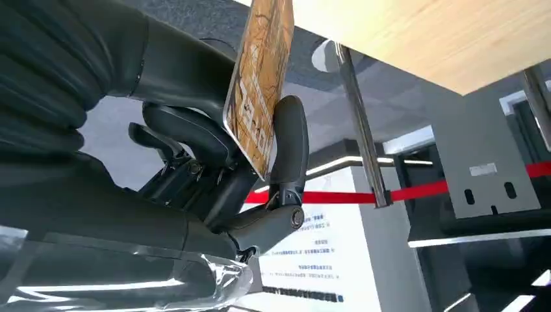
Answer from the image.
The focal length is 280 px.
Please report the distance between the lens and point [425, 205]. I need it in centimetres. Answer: 109.7 cm
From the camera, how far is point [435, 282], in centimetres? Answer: 354.9 cm
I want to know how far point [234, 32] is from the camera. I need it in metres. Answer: 1.354 m
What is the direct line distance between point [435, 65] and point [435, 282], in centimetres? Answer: 401.2 cm
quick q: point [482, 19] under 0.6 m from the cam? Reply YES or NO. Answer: YES
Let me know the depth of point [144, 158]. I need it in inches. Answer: 115.0 in
